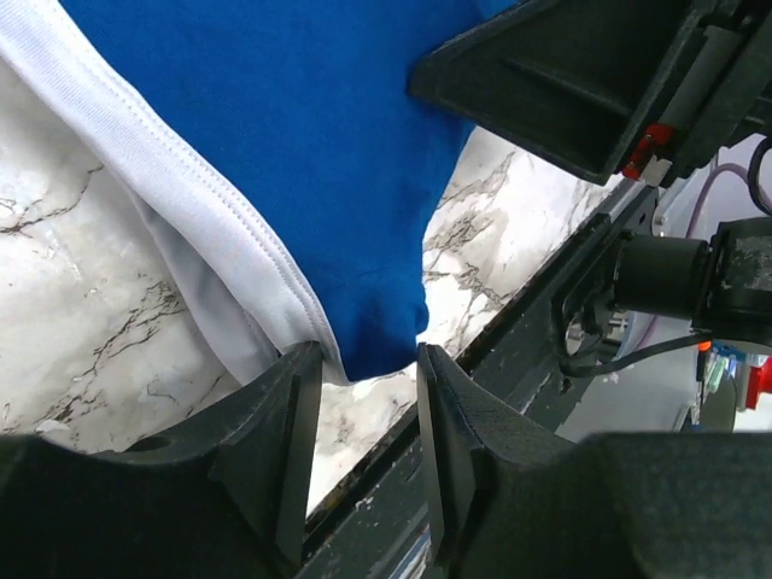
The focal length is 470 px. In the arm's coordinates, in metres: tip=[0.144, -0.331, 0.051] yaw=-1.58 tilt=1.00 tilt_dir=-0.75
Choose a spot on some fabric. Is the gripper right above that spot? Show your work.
Fabric: pixel (269, 145)
Going straight down, the gripper lands at: (345, 347)
Gap right in the image: about -0.016 m
Gap up in the image: about 0.064 m
Image right, in the arm's axes = (cos(yaw), sin(yaw)) = (cos(-1.58), sin(-1.58)) = (-0.009, -1.000)
Image up, in the arm's axes = (-sin(yaw), cos(yaw)) = (1.000, -0.009)
Move = gap right * image right + gap up * image up = -0.016 * (-0.009, -1.000) + 0.064 * (1.000, -0.009) = (0.064, 0.015) m
New position = tip + move = (0.144, -0.331) + (0.064, 0.015) = (0.208, -0.316) m
Distance to move = sqrt(0.064^2 + 0.015^2) = 0.066 m
Lined up (within 0.02 m)? 0.066 >= 0.02, so no
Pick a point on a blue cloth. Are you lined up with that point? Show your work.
Blue cloth: pixel (285, 91)
Going straight down, the gripper lands at: (345, 347)
Gap right in the image: about -0.009 m
Gap up in the image: about 0.081 m
Image right, in the arm's axes = (cos(yaw), sin(yaw)) = (cos(-1.58), sin(-1.58)) = (-0.009, -1.000)
Image up, in the arm's axes = (-sin(yaw), cos(yaw)) = (1.000, -0.009)
Move = gap right * image right + gap up * image up = -0.009 * (-0.009, -1.000) + 0.081 * (1.000, -0.009) = (0.081, 0.008) m
New position = tip + move = (0.144, -0.331) + (0.081, 0.008) = (0.225, -0.323) m
Distance to move = sqrt(0.081^2 + 0.008^2) = 0.081 m
Lined up (within 0.02 m)? 0.081 >= 0.02, so no
